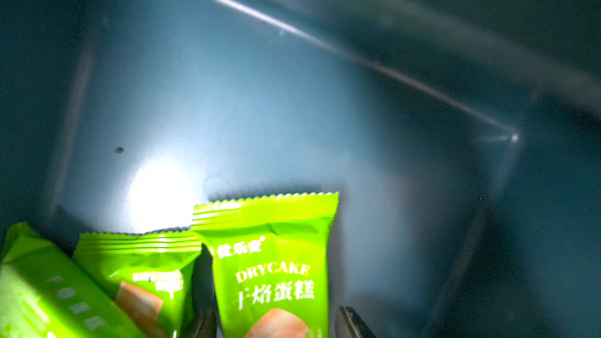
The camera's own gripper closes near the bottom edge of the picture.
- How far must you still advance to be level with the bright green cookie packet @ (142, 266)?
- 1.0 centimeters
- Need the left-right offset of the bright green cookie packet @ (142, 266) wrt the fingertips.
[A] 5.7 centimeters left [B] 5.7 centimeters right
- A
